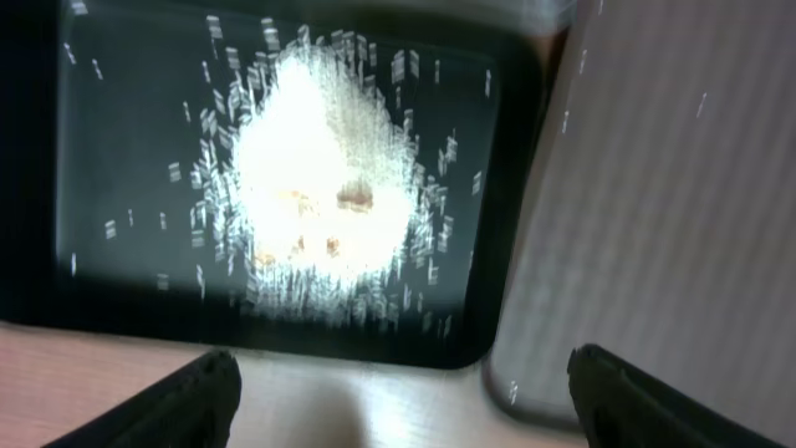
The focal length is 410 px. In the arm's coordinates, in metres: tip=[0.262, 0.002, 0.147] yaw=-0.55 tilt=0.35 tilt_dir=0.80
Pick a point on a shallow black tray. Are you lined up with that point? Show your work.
Shallow black tray: pixel (92, 305)
Where the gripper would land: (379, 252)
Gap right in the image ≈ -0.165 m
Gap up in the image ≈ -0.030 m
Image right, in the arm's axes = (cos(yaw), sin(yaw)) = (cos(-0.55), sin(-0.55)) = (0.853, -0.523)
Image up, in the arm's axes = (-sin(yaw), cos(yaw)) = (0.523, 0.853)
Move = gap right × image right + gap up × image up = -0.165 × (0.853, -0.523) + (-0.030) × (0.523, 0.853) = (-0.156, 0.061) m
New position = tip + move = (0.262, 0.002) + (-0.156, 0.061) = (0.106, 0.063) m
Distance to move = √((-0.156)² + 0.061²) = 0.168 m
Lined up (within 0.02 m)? 0.168 ≥ 0.02, so no
